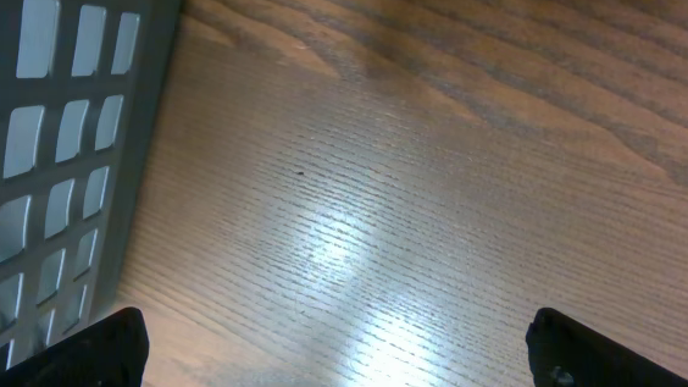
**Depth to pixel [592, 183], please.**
19.2 cm

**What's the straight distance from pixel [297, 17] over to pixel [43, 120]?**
12.1 cm

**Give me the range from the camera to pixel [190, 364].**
27.4 cm

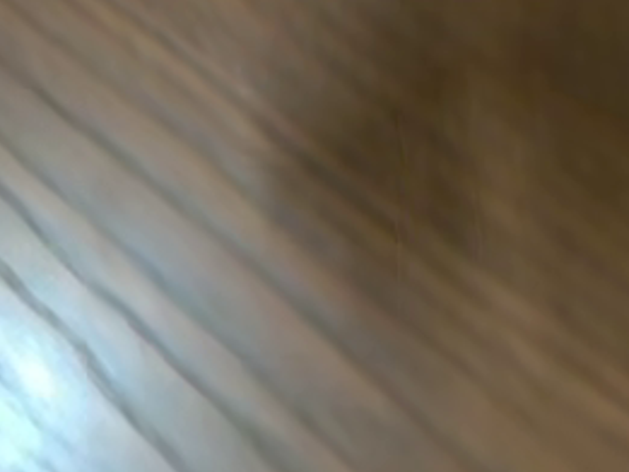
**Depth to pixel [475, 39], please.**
16.7 cm

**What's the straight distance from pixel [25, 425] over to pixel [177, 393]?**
3.9 cm

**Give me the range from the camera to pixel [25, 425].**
18.5 cm

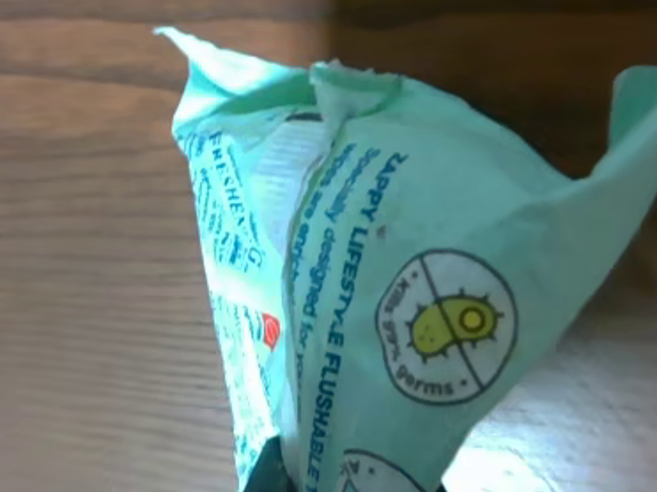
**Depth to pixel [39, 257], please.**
17.0 cm

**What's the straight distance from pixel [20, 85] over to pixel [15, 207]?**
3.5 cm

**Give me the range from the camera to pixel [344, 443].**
6.3 cm

